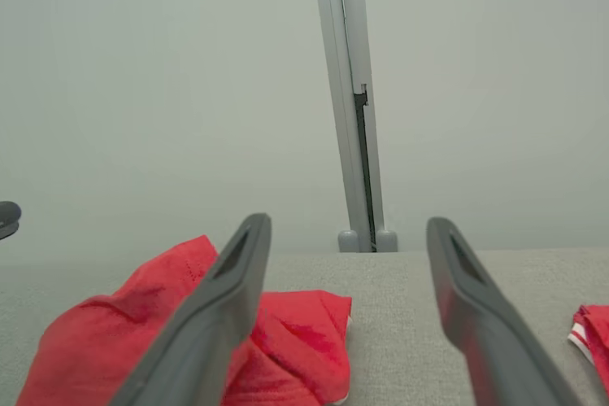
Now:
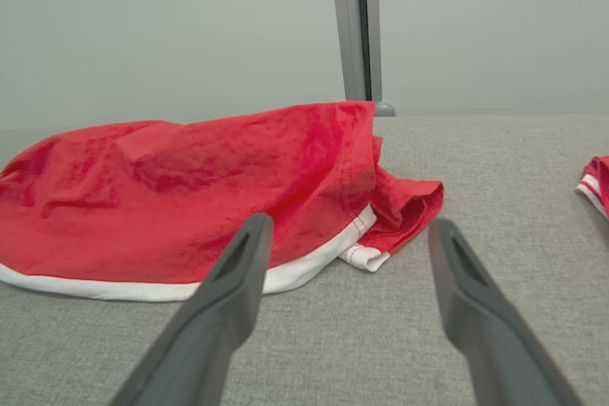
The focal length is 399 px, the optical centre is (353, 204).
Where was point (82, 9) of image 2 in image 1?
[112, 151]
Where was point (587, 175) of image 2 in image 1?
[576, 324]
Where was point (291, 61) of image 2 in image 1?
[299, 193]
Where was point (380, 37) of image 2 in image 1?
[379, 173]
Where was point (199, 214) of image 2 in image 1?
hidden
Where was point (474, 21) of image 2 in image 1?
[463, 158]
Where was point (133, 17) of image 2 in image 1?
[158, 158]
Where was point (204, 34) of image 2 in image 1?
[220, 172]
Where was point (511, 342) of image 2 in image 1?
on the gripper
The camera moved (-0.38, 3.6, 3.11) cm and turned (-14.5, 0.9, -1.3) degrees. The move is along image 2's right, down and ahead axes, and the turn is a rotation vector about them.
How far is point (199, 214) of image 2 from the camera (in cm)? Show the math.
In image 1: hidden, so can't triangulate
Depth: about 23.6 cm
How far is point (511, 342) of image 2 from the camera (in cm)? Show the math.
In image 1: it moves with the camera, so can't triangulate
Depth: about 6.9 cm
